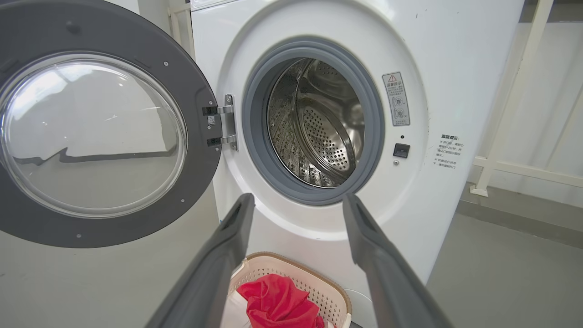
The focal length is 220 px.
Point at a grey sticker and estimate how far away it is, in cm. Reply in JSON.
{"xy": [395, 99], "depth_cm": 34.9}
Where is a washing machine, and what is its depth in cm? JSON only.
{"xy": [437, 54], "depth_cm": 28.7}
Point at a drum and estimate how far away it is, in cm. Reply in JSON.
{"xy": [319, 127], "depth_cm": 86.0}
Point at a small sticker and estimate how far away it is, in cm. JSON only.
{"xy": [211, 120], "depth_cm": 53.2}
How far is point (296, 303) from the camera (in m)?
0.49
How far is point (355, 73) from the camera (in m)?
0.37
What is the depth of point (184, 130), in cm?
49.4
